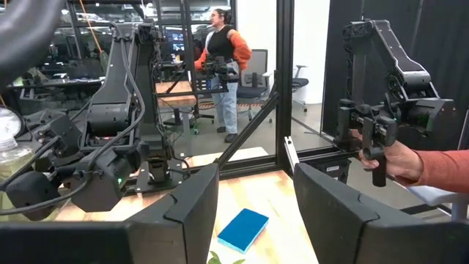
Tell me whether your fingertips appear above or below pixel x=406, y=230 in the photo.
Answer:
above
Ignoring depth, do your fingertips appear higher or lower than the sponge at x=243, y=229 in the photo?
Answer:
higher
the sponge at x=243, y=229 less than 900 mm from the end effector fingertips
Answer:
yep
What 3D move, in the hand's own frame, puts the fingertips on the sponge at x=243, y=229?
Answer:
4 mm to the right / 286 mm down / 286 mm forward
